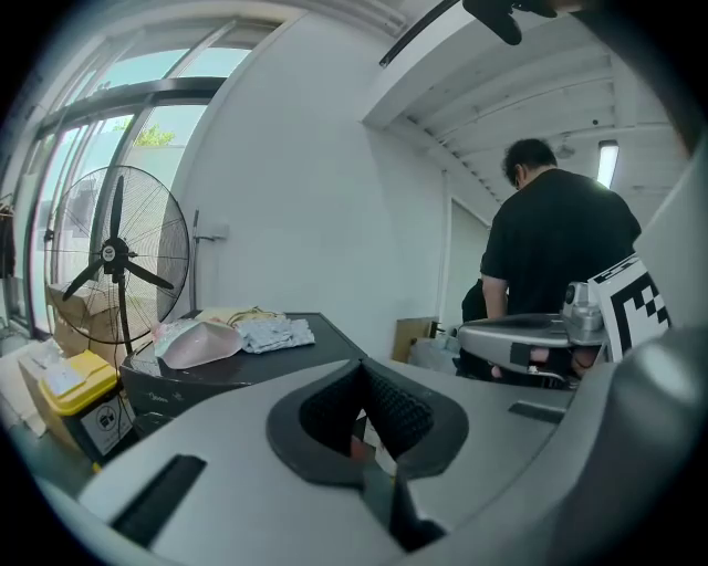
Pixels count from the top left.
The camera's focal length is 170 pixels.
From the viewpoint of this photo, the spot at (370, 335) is 1.3 m away.
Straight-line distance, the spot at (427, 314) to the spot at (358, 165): 1.5 m.
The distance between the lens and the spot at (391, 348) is 1.5 m.
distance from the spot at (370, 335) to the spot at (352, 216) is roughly 0.9 m
